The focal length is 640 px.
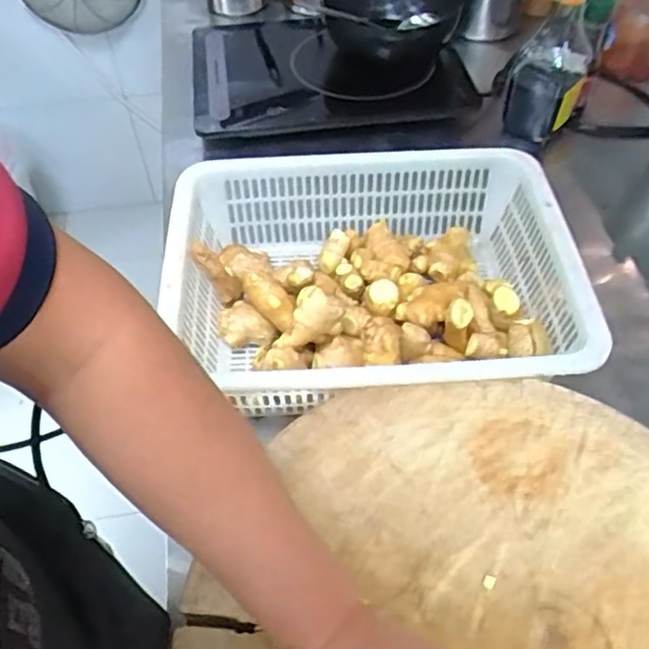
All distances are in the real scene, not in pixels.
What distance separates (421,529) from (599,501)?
0.13 m

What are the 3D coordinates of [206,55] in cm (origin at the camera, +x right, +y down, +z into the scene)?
(-18.6, -42.4, 101.6)

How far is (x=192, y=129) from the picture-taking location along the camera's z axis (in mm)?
940

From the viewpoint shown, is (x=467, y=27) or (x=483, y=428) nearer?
(x=483, y=428)

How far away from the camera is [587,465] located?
470mm

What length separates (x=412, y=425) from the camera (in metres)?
0.50

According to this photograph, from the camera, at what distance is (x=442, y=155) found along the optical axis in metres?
0.67

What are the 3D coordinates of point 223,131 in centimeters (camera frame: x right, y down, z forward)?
(-14.3, -27.3, 90.8)

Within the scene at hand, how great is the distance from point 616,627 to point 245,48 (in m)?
1.13

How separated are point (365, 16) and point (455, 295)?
529 millimetres

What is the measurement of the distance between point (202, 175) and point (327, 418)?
351 mm

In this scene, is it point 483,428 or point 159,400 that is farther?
point 483,428

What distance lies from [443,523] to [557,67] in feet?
1.82

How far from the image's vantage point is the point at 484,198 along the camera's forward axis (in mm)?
705

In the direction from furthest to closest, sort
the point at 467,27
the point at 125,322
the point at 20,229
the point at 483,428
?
the point at 467,27 → the point at 483,428 → the point at 125,322 → the point at 20,229

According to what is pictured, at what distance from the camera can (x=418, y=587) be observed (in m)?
0.43

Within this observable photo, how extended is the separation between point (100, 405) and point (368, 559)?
22.4 cm

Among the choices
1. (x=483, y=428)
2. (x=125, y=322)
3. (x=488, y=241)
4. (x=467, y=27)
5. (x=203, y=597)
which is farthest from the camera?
(x=467, y=27)

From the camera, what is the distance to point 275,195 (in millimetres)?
728

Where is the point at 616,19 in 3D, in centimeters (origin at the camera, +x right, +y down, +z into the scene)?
(35.1, -36.6, 77.3)

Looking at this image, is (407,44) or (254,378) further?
(407,44)

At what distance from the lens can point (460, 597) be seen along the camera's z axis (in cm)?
42.7

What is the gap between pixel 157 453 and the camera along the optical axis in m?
0.34
